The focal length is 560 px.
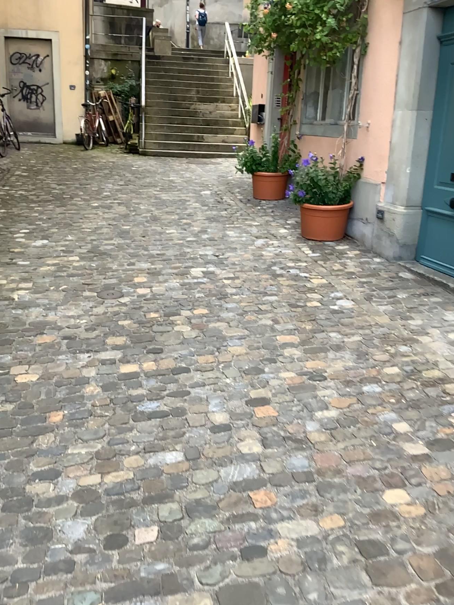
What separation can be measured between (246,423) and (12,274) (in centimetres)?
254

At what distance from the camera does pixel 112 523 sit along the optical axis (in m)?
1.97

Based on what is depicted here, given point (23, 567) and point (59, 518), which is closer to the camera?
point (23, 567)

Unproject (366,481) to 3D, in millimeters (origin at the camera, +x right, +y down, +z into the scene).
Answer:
(543, 697, 2206)

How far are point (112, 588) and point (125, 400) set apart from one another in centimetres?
109

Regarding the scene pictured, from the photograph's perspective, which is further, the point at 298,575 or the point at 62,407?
the point at 62,407

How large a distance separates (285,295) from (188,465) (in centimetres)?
203

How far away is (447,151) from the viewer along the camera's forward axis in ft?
14.5

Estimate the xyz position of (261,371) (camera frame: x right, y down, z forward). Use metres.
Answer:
(0.19, 0.37, 3.03)

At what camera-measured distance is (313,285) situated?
431 centimetres

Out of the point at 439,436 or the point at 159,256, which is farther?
the point at 159,256

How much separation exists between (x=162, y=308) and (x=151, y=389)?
1.04m

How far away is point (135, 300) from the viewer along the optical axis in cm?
389

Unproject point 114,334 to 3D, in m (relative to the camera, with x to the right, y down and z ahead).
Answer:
(-0.68, 0.20, 3.39)

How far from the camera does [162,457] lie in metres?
2.32

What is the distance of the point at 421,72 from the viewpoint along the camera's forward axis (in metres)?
4.90

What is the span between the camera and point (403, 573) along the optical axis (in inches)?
69.8

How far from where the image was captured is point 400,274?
15.1 ft

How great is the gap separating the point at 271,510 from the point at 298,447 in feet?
1.34

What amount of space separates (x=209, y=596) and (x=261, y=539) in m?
0.28

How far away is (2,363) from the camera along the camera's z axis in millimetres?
3040

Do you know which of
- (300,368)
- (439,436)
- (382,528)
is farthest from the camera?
(300,368)

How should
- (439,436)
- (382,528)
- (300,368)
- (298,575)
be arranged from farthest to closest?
(300,368) > (439,436) > (382,528) > (298,575)
